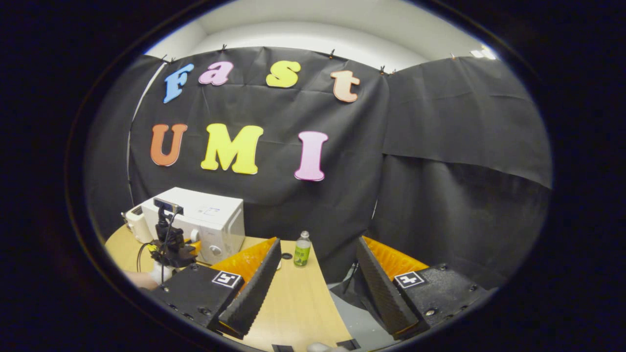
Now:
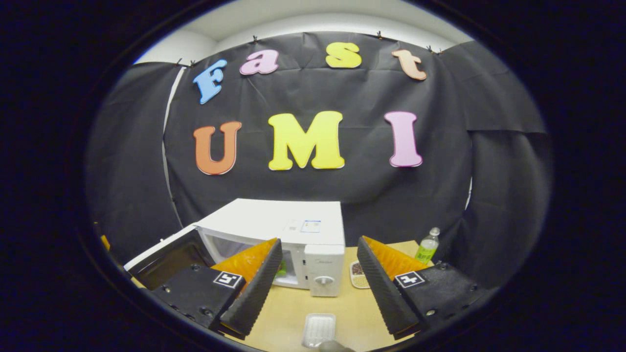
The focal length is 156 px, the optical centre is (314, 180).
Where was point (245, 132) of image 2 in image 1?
[188, 134]
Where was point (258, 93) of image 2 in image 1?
[205, 102]
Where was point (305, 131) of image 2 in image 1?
[231, 140]
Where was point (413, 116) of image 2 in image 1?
[325, 137]
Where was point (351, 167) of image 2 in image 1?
[262, 175]
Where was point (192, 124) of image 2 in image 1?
[153, 120]
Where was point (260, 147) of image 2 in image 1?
[197, 149]
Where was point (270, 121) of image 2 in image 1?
[207, 128]
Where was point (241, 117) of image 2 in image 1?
[189, 121]
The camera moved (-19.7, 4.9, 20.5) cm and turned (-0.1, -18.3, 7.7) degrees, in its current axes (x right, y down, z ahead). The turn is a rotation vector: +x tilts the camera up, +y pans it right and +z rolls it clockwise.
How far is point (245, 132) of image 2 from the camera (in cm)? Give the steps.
In image 1: (188, 134)
Lens distortion: too large to triangulate
Estimated depth ≈ 69.7 cm
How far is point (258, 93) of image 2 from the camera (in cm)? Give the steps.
In image 1: (205, 102)
Lens distortion: too large to triangulate
Estimated depth ≈ 65.5 cm
